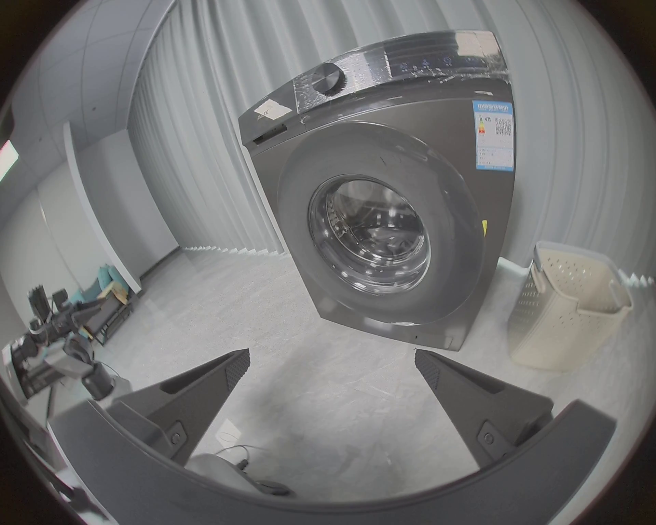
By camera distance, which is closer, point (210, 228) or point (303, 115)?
point (303, 115)

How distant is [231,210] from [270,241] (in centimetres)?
49.1

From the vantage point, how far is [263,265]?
4.732ft

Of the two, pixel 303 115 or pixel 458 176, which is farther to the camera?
pixel 303 115

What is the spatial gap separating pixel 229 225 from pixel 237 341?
1248 mm

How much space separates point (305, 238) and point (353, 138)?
0.30 meters

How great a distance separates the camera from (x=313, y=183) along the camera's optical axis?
1.310 feet

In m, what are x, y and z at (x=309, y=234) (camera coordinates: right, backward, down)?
(-0.053, -0.505, -0.078)

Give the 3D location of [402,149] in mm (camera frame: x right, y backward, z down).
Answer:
(130, -264, -197)

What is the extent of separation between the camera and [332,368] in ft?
2.00

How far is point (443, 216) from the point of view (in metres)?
0.30

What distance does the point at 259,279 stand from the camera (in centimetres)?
127.3

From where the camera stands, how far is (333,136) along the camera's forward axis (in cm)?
30.1

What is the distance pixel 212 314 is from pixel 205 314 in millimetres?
76

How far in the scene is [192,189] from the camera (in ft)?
5.20

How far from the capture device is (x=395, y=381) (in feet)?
1.66

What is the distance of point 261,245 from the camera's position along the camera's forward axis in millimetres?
1584

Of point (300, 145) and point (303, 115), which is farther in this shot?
point (300, 145)

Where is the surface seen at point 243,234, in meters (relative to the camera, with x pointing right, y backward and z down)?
(-0.818, -1.618, -0.266)

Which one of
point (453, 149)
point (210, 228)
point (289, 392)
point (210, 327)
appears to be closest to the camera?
point (453, 149)

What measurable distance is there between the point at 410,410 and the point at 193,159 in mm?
2266

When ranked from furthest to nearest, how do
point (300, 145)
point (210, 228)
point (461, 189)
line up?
point (210, 228) > point (300, 145) > point (461, 189)

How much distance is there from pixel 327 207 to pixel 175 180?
2.38 metres
